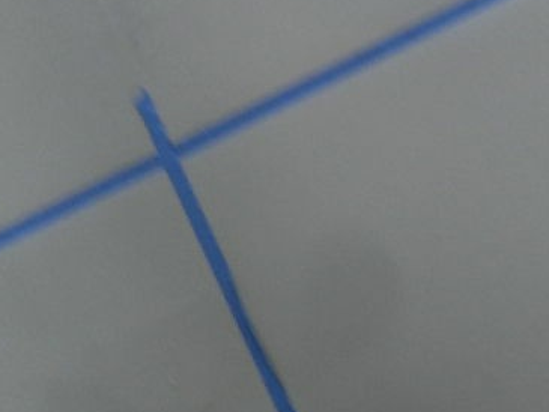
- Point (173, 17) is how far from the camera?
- 45.4 cm
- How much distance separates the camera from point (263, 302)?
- 41.8 cm
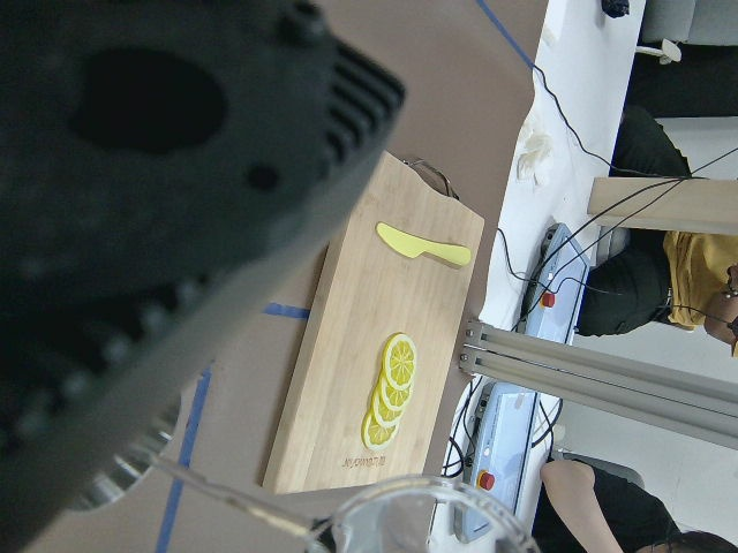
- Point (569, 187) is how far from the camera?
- 115.7 cm
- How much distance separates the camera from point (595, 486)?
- 124.9 cm
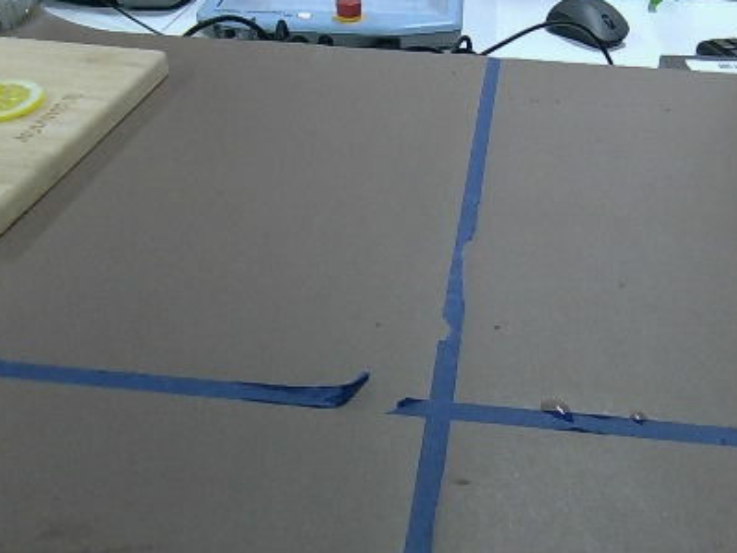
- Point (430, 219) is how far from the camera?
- 47.1 cm
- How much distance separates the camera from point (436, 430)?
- 33.7 cm
